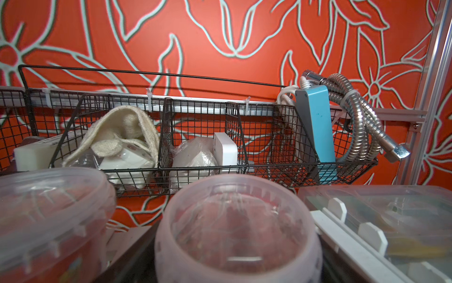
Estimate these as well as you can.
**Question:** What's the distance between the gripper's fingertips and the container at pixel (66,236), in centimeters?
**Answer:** 7.4 cm.

